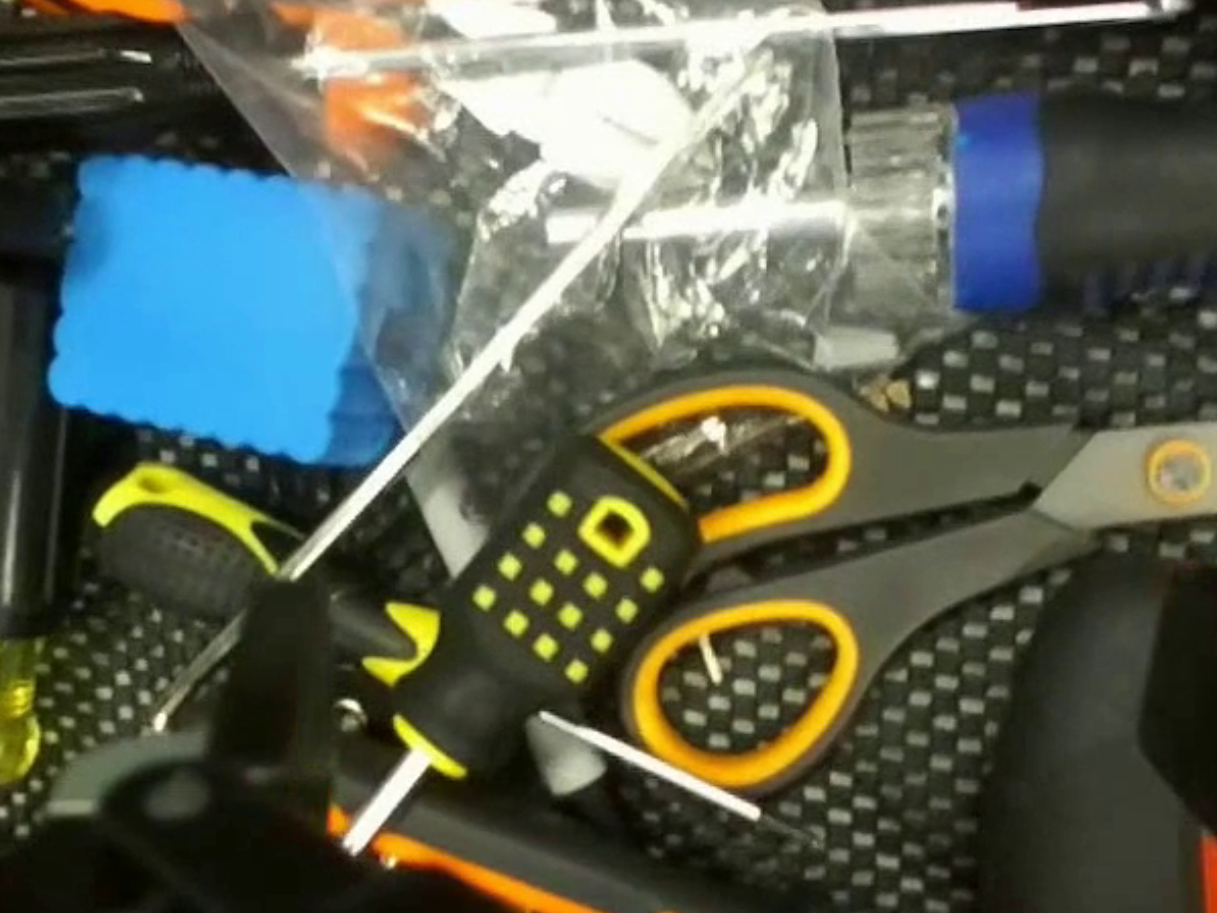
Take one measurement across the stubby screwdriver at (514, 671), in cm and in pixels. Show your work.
True size ≈ 3.0 cm
Endpoints: (438, 612), (559, 706)
Size in pixels = √((559 - 438)² + (706 - 612)²) = 153 px
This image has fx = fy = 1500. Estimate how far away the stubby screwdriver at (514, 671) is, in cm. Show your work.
Depth = focal length · true size / size in pixels = 1500 · 3.0 / 153 = 29.4 cm
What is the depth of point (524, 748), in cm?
31.4
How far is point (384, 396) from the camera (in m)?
0.31
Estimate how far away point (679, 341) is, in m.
0.30
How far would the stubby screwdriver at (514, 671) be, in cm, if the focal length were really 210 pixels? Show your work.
Depth = focal length · true size / size in pixels = 210 · 3.0 / 153 = 4.1 cm
